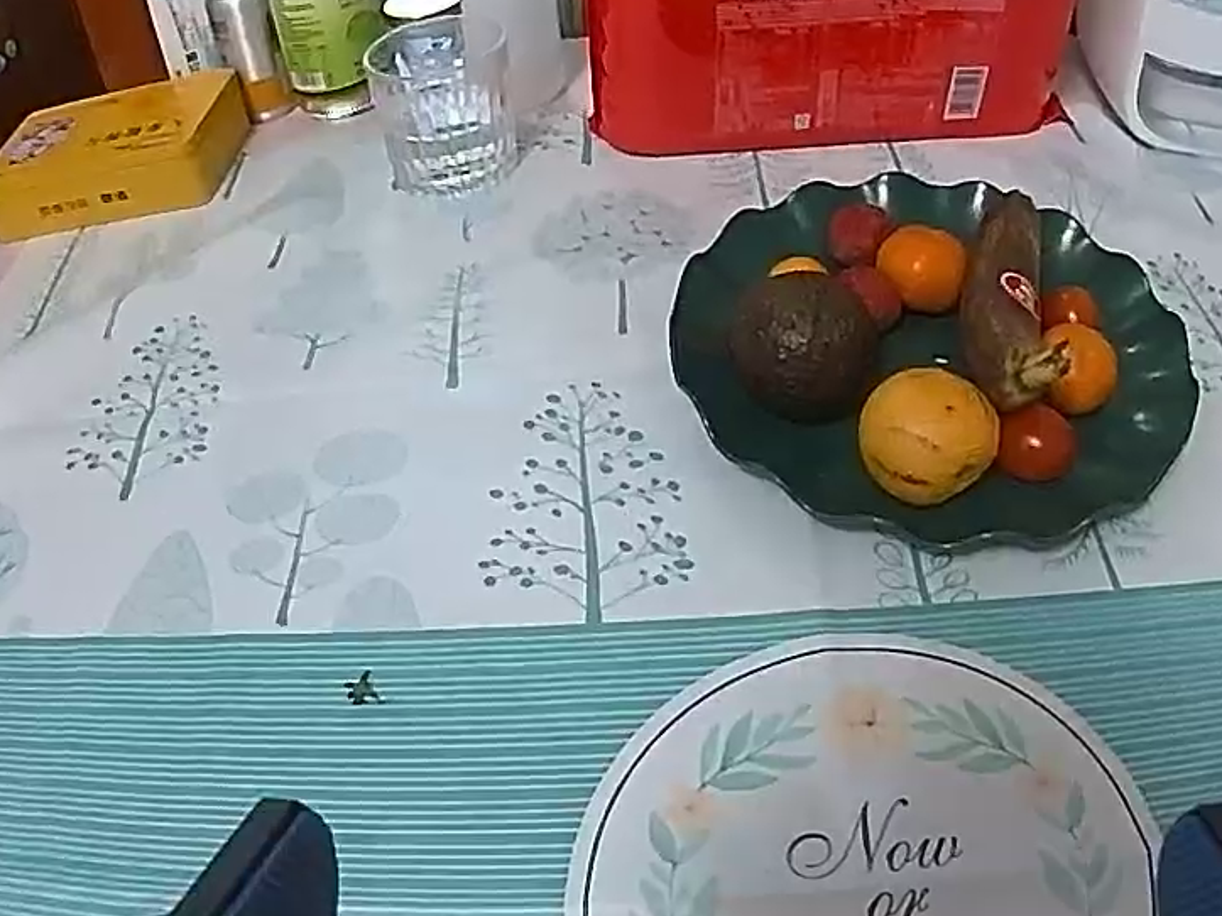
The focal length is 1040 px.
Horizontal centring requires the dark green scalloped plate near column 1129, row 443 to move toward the left.
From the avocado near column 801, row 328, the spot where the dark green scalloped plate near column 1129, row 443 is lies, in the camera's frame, 14 centimeters right, 4 centimeters down and 2 centimeters forward.
